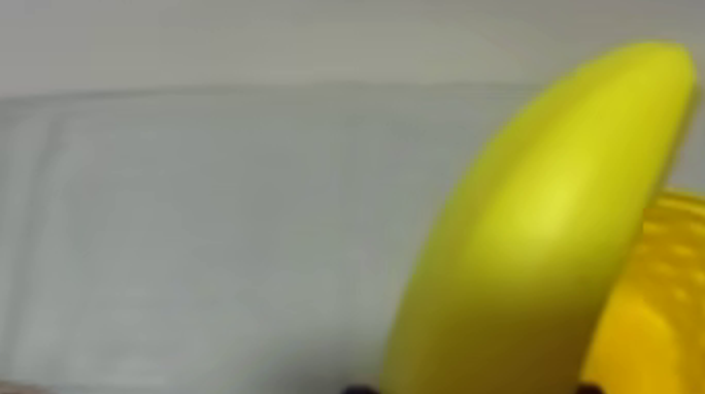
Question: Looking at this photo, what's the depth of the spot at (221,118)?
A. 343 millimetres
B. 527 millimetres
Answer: B

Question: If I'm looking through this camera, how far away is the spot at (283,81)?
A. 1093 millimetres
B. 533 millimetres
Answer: B

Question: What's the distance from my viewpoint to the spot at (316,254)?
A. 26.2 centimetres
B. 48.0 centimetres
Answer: B

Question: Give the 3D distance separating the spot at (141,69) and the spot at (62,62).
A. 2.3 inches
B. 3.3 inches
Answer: A

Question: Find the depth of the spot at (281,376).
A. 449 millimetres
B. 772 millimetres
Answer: A

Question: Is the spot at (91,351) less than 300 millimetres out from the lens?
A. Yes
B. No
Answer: B

